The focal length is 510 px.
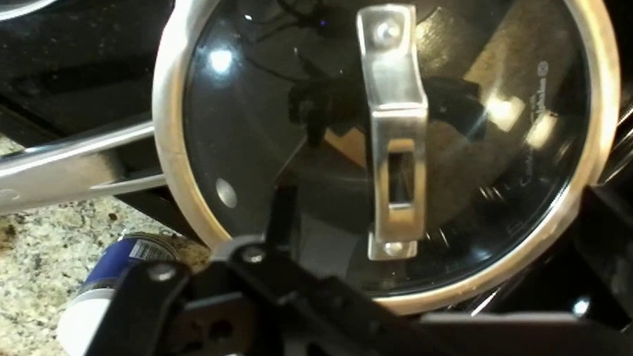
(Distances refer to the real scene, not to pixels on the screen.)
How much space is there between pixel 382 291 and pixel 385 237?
0.224 feet

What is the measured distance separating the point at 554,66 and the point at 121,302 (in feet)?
0.586

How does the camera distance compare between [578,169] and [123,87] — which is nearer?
[578,169]

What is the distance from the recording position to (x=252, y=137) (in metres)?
0.215

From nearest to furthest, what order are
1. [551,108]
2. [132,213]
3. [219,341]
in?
[219,341] < [551,108] < [132,213]

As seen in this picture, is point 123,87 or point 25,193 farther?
point 123,87

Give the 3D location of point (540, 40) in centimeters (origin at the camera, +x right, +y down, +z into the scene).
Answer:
(8.8, -5.4, 19.6)

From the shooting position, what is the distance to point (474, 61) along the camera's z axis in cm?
20.6

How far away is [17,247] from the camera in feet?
1.455

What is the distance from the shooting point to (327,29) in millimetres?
193

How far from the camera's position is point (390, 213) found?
0.571ft

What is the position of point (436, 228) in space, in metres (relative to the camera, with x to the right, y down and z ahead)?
(0.056, 0.023, 0.237)

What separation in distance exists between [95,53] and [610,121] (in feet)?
0.924

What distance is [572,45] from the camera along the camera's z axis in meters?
0.193

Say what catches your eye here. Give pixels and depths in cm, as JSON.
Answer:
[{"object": "silver arched handle", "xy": [396, 114], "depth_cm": 16.1}]

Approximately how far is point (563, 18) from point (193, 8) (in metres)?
0.136

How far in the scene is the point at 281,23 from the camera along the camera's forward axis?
19.1 centimetres

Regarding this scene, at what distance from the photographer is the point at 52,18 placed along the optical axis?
0.306 metres
